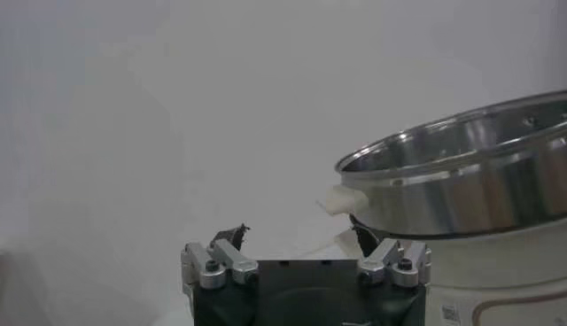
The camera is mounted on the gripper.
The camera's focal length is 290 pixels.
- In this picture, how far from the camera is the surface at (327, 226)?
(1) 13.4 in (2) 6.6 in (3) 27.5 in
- (3) 27.5 in
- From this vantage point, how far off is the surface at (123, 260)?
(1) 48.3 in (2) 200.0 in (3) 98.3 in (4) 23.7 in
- (4) 23.7 in
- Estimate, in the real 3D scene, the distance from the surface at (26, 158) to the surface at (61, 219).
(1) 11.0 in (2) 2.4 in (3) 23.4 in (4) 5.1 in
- (4) 5.1 in
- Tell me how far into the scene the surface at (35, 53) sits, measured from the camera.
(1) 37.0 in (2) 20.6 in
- (2) 20.6 in
